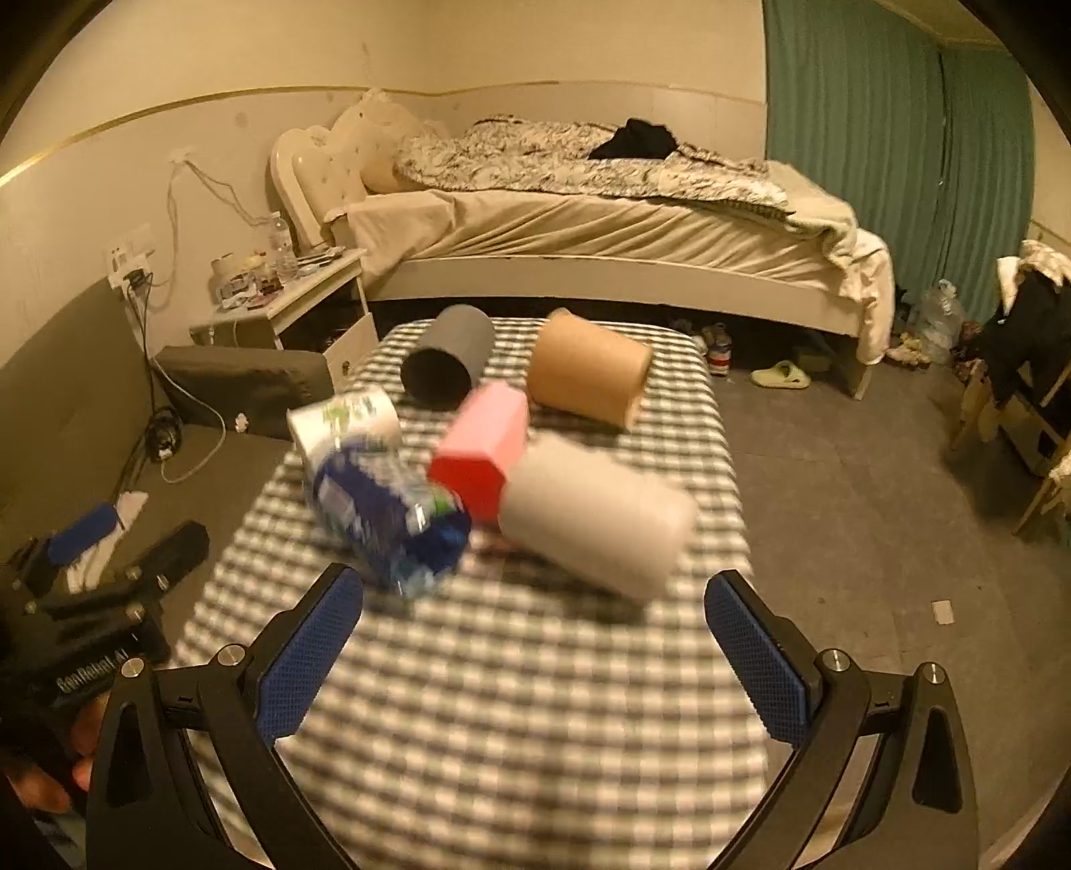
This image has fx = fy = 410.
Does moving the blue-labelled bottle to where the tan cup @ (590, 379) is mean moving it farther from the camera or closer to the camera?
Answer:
farther
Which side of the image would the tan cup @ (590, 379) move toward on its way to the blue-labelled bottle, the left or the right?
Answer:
left
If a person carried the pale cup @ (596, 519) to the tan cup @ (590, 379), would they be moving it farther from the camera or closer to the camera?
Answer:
farther
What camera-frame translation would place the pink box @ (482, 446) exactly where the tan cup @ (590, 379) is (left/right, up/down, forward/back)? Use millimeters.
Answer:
right: 75, up: 52 and forward: 59
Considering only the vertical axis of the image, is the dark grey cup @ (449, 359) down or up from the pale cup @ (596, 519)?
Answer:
up
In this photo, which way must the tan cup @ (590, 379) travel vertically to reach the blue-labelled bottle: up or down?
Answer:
down
